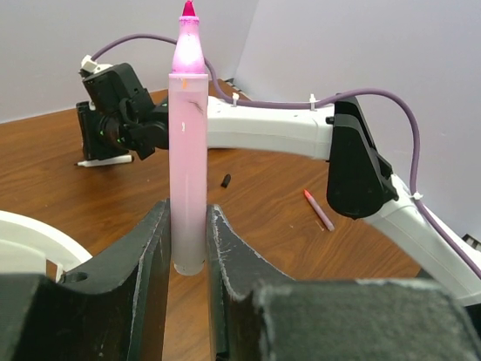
Q: Is the pink-lilac pen at pixel (309, 197) found to the left or right of the pink pen at pixel (187, 99) in this wrist-cam image?
A: right
Q: Compared with the pink-lilac pen at pixel (309, 197), is the pink pen at pixel (187, 99) closer to the camera or farther from it?
A: closer
Q: Going by the picture alone, is the pink-lilac pen at pixel (309, 197) up or down from the pink pen at pixel (187, 99)? One word.
A: down
Q: With the gripper camera view in mind, would the pink pen at pixel (187, 99) be narrower than 3 centimeters? True or false?
A: true
